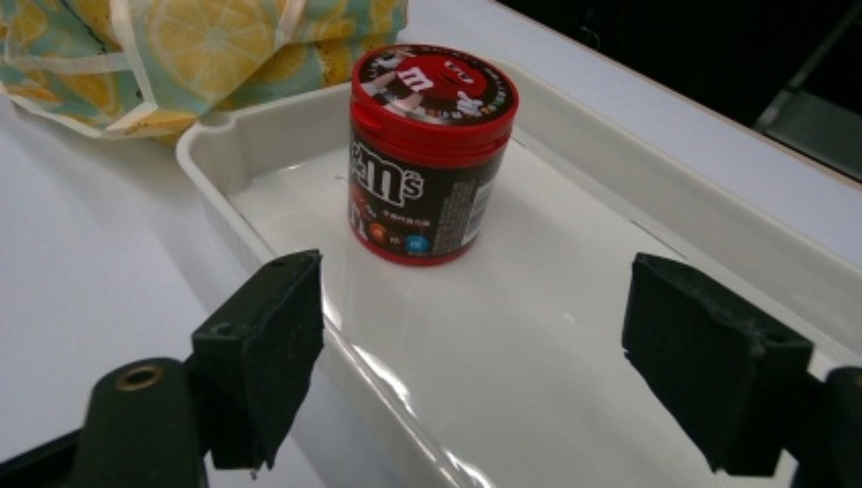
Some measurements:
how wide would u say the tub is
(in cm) About 5.9 centimeters
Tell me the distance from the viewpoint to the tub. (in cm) About 15.5 centimeters
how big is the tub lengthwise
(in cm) About 9.1 centimeters
